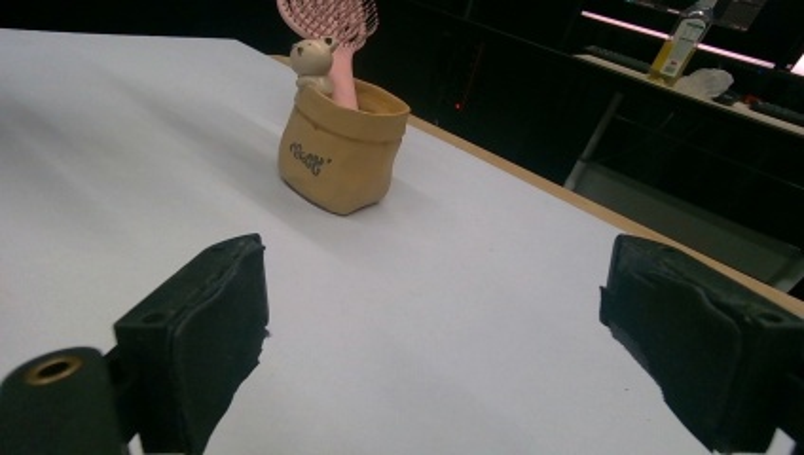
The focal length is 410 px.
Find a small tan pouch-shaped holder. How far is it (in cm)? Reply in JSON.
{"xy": [338, 146], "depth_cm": 26.5}
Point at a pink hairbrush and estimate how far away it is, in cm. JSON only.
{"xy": [344, 19], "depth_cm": 29.9}
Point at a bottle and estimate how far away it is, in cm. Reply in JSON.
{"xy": [677, 52], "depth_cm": 107.5}
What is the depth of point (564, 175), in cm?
169.7
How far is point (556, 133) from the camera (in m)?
1.676
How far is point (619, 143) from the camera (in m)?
1.652
